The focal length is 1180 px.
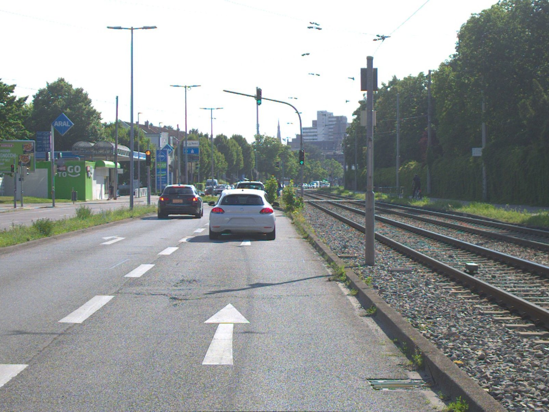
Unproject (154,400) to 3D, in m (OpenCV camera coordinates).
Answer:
(-0.86, 1.38, 8.41)

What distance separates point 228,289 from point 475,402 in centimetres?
910

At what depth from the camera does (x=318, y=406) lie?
325 inches

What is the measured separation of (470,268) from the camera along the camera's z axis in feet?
66.8

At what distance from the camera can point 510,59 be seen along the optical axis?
2744 inches

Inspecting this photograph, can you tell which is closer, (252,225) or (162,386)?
(162,386)

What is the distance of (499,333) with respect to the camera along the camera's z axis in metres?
11.7

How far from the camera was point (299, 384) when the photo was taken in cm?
909

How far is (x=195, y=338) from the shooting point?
11644mm

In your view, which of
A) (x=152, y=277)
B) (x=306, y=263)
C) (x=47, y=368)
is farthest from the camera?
(x=306, y=263)

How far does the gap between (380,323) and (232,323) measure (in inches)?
64.5

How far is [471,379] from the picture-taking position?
28.2 ft

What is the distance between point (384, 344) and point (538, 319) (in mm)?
2206

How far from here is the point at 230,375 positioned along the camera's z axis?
9.42 metres

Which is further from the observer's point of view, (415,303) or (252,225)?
(252,225)

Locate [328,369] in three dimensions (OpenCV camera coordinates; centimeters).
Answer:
(45, 136, 988)

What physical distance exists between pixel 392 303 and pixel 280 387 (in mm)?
5148

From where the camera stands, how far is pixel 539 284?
17.3 metres

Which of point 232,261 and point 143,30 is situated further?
point 143,30

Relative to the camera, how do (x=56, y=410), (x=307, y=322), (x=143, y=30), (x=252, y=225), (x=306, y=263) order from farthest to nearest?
(x=143, y=30)
(x=252, y=225)
(x=306, y=263)
(x=307, y=322)
(x=56, y=410)

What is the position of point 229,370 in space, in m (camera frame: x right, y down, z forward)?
(-0.37, 1.35, 9.66)

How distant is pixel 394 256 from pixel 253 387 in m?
14.9

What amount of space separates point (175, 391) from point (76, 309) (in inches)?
220
